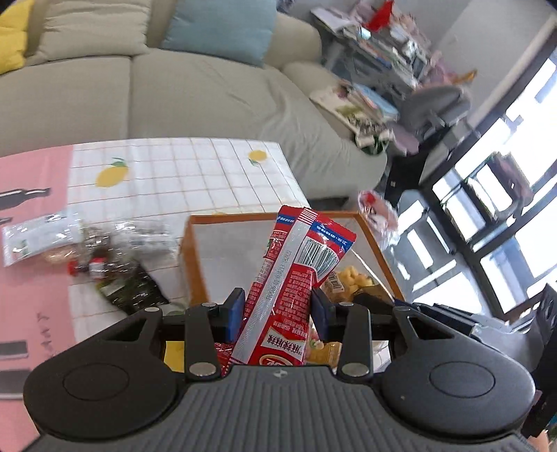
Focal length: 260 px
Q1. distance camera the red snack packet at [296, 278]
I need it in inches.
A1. 5.6in

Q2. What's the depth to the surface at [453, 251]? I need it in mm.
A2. 1784mm

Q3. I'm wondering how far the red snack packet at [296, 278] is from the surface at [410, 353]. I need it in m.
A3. 0.085m

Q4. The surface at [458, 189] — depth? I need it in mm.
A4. 1701mm

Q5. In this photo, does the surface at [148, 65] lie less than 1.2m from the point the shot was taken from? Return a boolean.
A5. true

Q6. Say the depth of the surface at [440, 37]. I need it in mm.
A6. 1393mm

